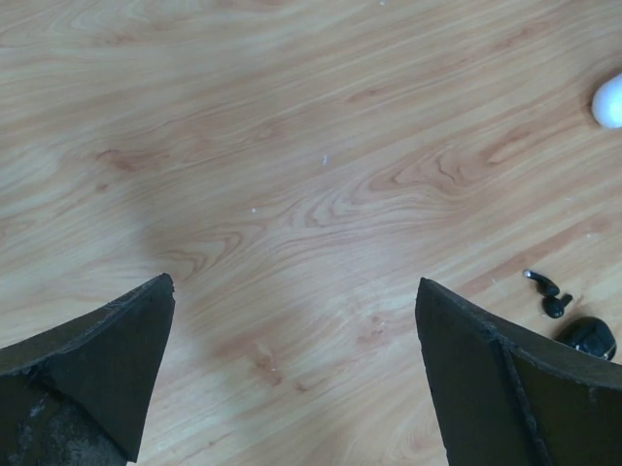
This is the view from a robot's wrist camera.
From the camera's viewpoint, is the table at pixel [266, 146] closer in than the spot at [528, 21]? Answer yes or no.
Yes
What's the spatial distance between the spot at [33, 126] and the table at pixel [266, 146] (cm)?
Approx. 15.2 centimeters
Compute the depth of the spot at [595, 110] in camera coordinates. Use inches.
Approx. 14.2 inches
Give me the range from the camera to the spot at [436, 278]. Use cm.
Approx. 34.4 centimeters
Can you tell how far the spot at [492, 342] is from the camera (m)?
Approx. 0.094 meters
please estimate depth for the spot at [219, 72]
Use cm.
Approx. 29.0 centimeters
